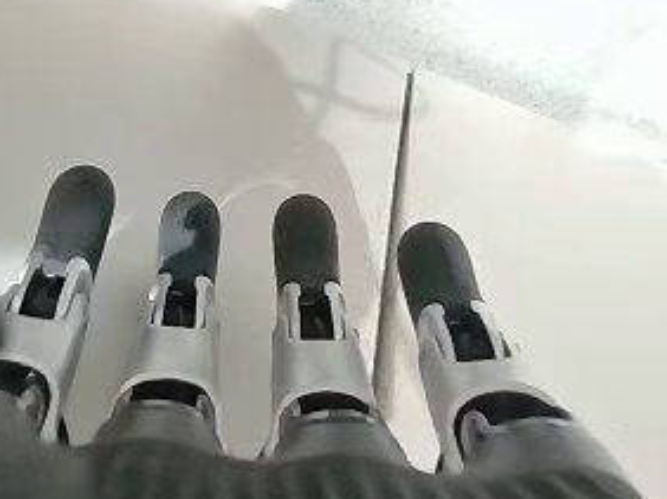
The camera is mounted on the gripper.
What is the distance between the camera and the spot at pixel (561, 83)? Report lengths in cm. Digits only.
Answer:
58.9
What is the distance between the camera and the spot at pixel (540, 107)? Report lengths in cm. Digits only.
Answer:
59.7
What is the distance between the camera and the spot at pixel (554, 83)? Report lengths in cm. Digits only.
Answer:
58.9
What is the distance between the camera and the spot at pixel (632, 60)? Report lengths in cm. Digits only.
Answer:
58.3
